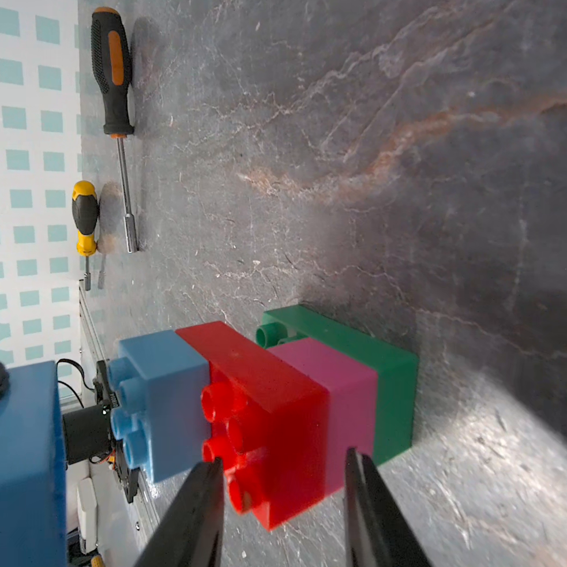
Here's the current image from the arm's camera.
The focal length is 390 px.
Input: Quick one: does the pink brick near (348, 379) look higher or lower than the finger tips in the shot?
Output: higher
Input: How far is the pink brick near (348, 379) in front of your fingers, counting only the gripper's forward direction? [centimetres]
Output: 2.5 centimetres
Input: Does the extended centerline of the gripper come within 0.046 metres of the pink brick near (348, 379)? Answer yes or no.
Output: yes
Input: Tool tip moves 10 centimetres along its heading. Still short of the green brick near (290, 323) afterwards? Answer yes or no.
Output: no
